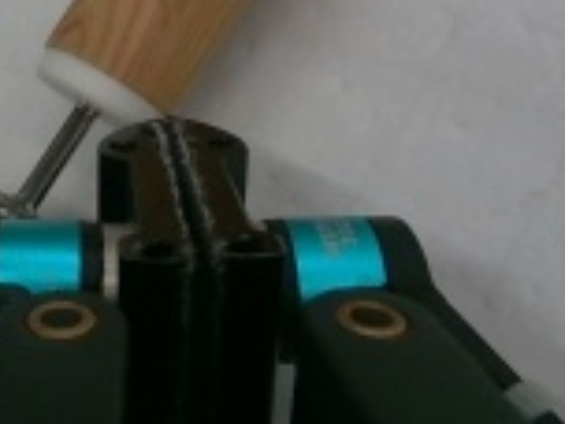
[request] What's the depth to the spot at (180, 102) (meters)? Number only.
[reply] 0.125
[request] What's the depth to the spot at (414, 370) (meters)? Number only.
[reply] 0.066
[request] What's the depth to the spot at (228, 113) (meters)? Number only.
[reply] 0.122
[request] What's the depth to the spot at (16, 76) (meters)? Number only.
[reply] 0.137
